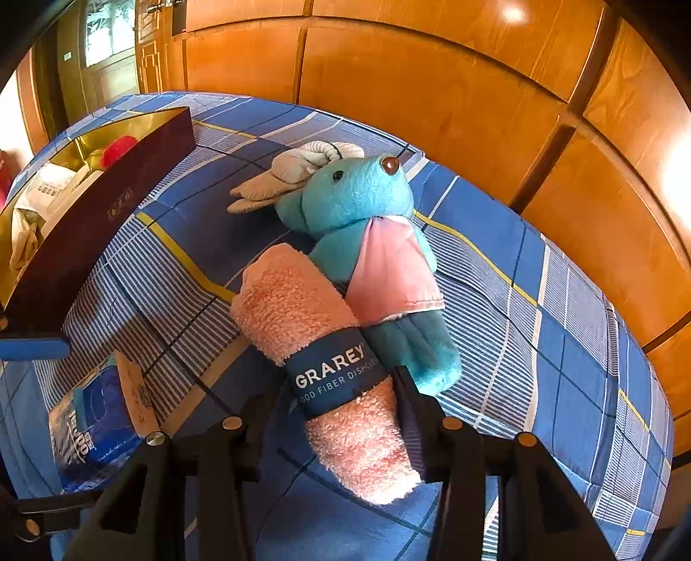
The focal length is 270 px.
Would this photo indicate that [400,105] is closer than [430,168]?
No

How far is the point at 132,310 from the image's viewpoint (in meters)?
0.130

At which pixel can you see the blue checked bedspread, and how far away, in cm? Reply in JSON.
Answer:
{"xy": [540, 345], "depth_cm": 17.0}

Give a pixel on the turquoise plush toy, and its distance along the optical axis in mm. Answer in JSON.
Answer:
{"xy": [354, 203], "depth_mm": 130}

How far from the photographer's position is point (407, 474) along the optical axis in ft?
0.274

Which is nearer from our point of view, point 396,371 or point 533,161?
point 396,371

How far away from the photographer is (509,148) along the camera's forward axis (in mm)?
239

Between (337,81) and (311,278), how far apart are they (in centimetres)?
36.1

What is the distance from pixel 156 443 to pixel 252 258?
128mm

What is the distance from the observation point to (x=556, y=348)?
0.567ft

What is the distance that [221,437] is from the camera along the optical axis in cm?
6.7

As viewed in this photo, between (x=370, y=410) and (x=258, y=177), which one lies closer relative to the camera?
(x=370, y=410)

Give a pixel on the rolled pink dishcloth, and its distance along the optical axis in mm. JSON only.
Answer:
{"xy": [298, 302], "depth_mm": 104}

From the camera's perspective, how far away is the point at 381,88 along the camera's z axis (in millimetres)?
271

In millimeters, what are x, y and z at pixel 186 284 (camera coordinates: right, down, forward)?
(-96, -10, 146)

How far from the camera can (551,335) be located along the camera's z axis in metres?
0.178

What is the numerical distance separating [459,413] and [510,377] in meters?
0.054

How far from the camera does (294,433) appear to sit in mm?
115

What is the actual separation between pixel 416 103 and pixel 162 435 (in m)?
0.394

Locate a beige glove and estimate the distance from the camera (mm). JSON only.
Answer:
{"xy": [298, 173], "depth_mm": 167}

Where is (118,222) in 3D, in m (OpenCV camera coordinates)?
(-0.186, -0.066, 0.157)
